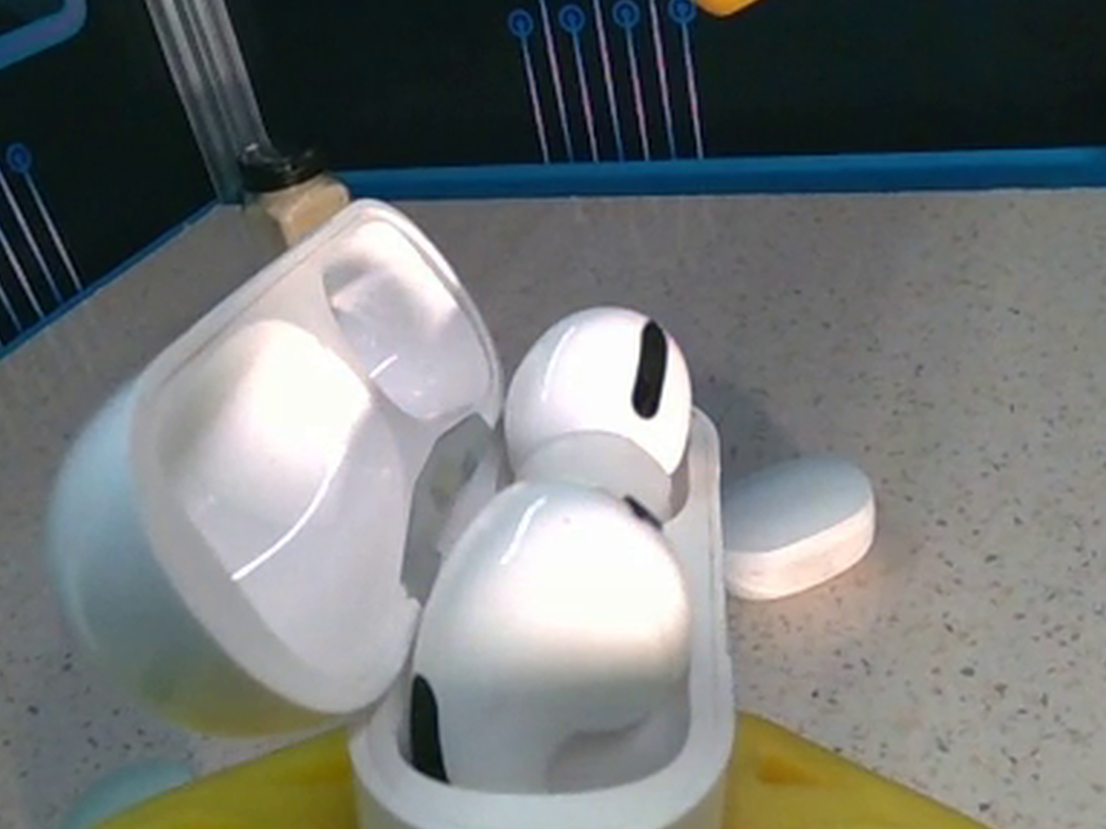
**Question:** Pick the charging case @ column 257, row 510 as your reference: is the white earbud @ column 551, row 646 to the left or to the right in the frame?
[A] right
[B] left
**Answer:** [A] right

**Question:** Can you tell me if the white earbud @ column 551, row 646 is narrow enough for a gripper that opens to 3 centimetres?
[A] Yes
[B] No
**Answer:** [A] Yes

